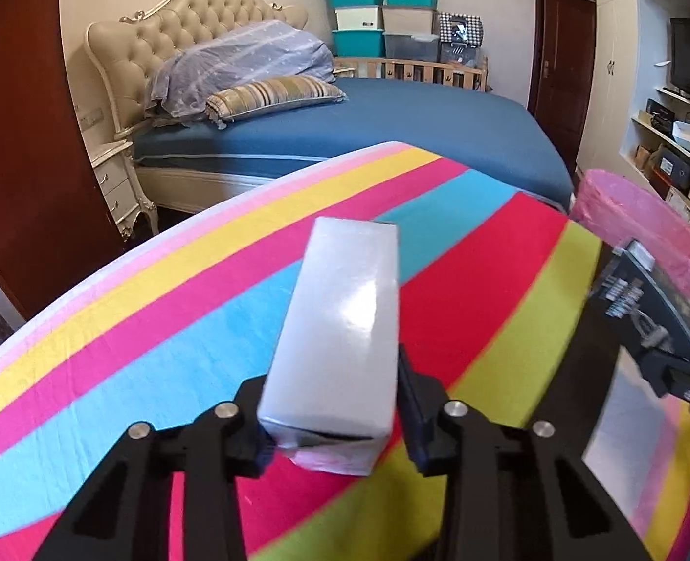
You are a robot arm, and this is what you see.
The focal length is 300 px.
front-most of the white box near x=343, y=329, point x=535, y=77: the white box near x=343, y=329
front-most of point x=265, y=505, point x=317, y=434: point x=317, y=434
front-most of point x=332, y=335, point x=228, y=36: point x=332, y=335
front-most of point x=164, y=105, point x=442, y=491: point x=442, y=491
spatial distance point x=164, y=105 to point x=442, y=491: 1613 mm
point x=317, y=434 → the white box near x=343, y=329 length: 31 mm
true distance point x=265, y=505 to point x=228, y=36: 1882 mm
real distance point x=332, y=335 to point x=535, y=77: 4034 mm
